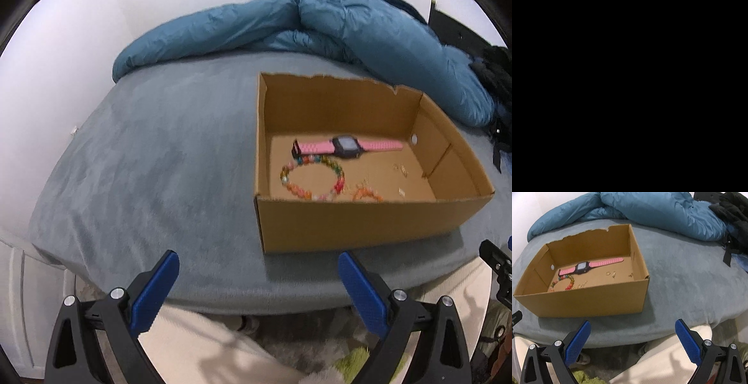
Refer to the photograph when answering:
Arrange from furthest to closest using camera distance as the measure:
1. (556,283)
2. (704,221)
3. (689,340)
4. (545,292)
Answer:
(704,221) → (556,283) → (545,292) → (689,340)

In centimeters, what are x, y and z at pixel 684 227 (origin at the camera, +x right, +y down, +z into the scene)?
(23.3, -26.7, 36.0)

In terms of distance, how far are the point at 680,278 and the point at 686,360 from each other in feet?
0.709

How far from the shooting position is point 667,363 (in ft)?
0.558

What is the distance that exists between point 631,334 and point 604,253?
0.260 metres

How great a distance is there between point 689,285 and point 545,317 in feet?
1.361

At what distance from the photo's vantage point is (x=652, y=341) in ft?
0.916

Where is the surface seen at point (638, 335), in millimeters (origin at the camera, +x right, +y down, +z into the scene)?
(17, 97, 199)

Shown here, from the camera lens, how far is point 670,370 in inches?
6.03

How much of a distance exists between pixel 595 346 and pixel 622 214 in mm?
691

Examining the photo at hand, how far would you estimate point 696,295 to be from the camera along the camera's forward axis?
9.12 inches

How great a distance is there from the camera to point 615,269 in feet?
1.001

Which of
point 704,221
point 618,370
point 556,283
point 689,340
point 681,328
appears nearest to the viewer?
point 689,340

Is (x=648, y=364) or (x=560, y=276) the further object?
(x=560, y=276)

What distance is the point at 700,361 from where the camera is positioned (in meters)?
0.047

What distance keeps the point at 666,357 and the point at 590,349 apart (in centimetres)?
64.4

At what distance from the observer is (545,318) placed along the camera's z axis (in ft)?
0.697

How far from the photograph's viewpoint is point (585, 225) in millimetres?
560

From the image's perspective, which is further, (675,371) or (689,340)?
(675,371)

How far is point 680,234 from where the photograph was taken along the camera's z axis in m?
0.438

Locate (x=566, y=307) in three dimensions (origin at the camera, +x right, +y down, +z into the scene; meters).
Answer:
(-0.123, 0.037, 0.171)

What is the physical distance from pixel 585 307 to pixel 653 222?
47.3 cm

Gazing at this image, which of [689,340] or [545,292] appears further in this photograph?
[545,292]
